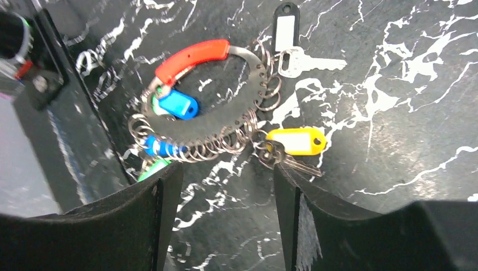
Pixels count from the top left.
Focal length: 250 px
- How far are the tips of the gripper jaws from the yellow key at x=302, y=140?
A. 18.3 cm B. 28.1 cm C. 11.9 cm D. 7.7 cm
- D
